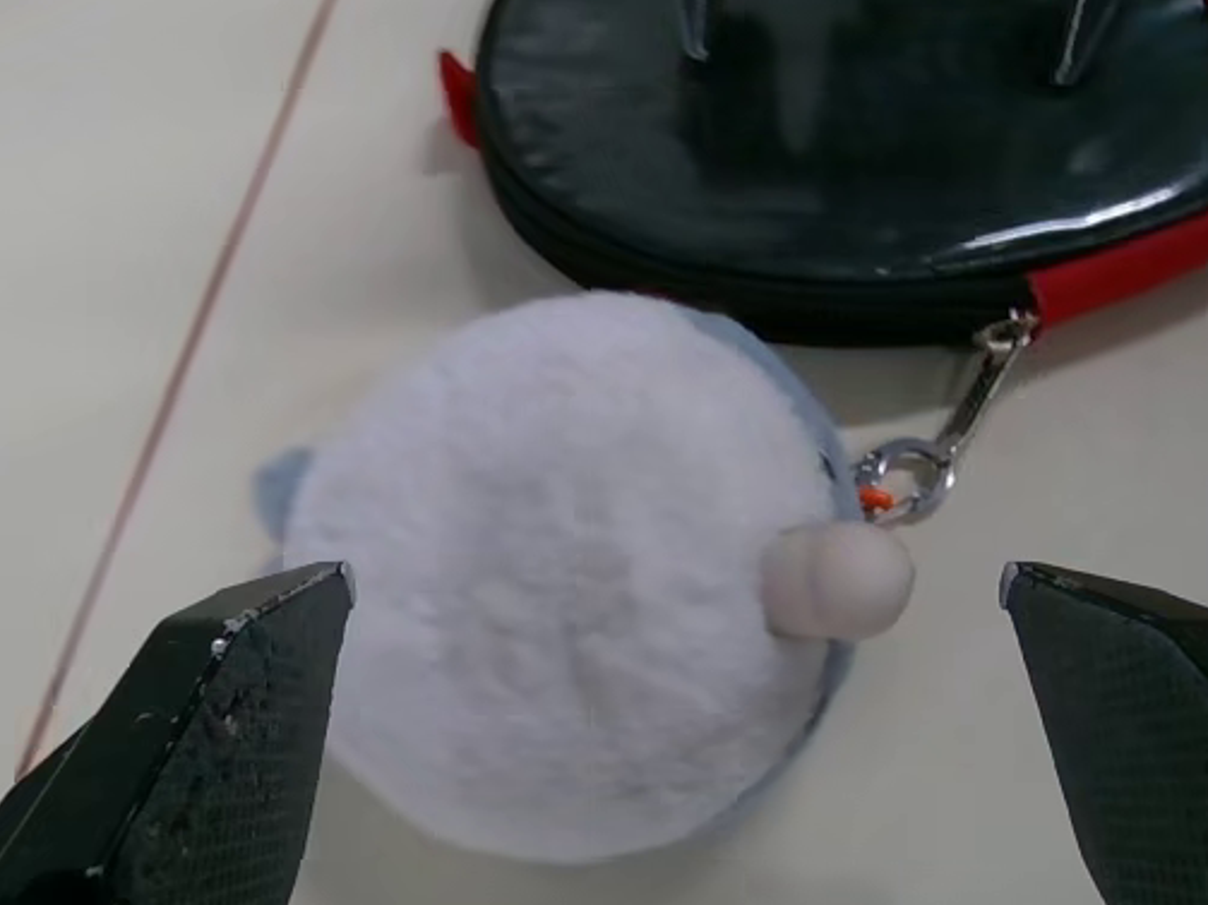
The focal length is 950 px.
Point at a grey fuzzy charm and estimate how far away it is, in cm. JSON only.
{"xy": [591, 589], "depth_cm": 12.0}
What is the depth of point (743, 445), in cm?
12.4
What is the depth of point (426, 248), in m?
0.218
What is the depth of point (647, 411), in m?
0.125
